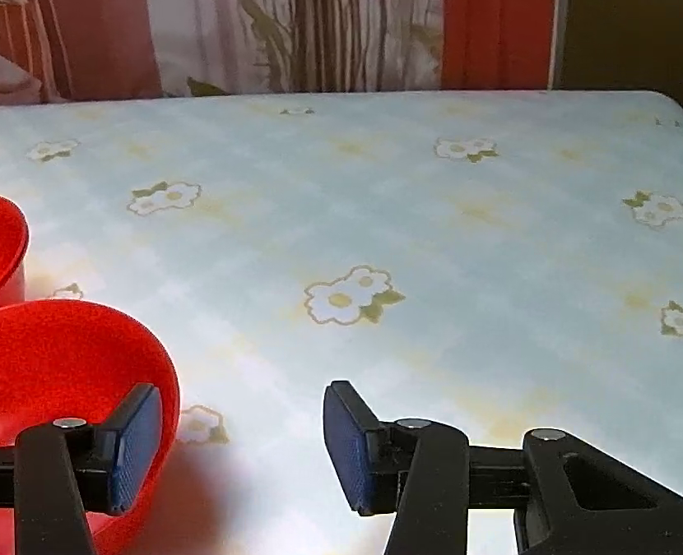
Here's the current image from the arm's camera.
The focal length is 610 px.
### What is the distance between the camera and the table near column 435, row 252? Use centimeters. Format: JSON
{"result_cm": 32.1}

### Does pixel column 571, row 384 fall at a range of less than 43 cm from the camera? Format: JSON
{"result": true}

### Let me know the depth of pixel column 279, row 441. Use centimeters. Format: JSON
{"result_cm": 22.9}

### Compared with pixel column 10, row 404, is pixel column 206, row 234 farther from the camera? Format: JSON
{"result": true}

